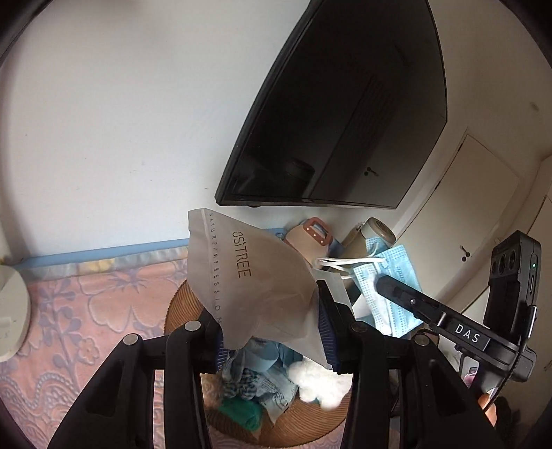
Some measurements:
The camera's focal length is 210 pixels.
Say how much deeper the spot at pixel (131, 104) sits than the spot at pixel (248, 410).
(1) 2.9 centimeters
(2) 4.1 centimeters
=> (1) 2.9 centimeters
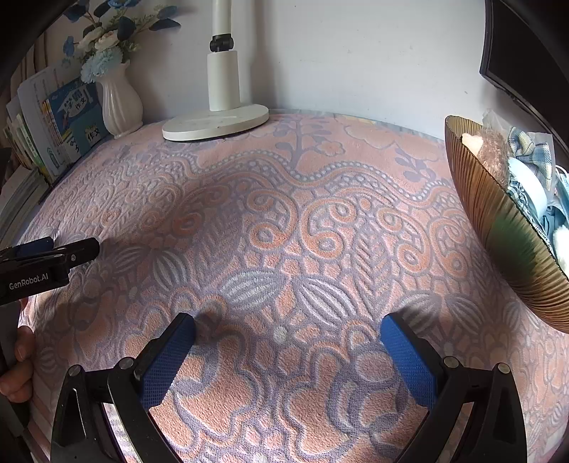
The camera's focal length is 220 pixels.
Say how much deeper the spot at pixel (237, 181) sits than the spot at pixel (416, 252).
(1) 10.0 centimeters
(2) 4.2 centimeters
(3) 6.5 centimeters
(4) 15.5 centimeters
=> (2) 4.2 centimeters
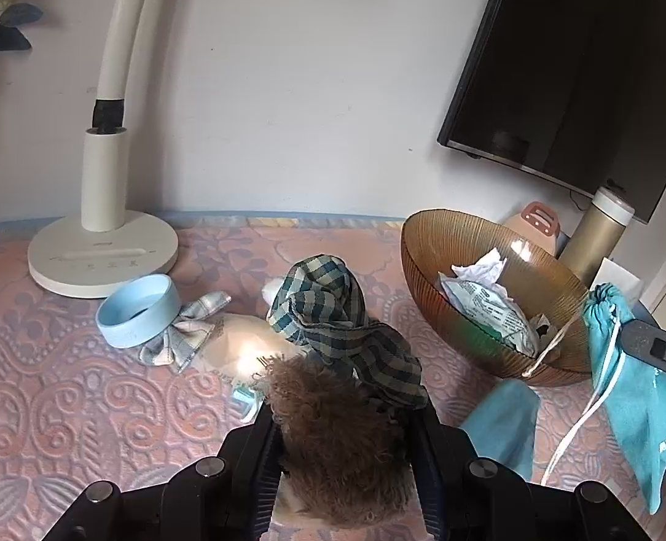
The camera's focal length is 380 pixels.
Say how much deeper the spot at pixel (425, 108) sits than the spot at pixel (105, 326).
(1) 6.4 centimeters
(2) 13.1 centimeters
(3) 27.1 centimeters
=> (3) 27.1 centimeters
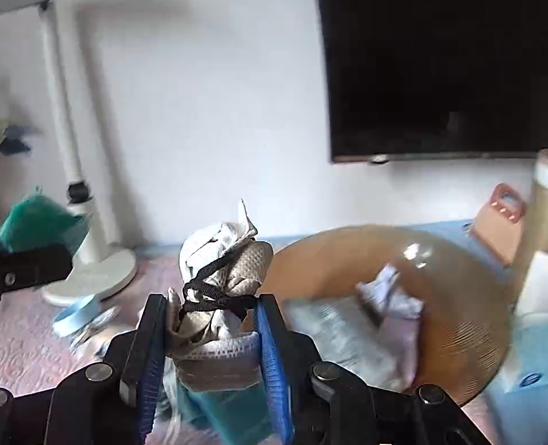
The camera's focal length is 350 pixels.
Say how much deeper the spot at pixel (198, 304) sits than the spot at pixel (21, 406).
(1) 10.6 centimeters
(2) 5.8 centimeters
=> (2) 5.8 centimeters
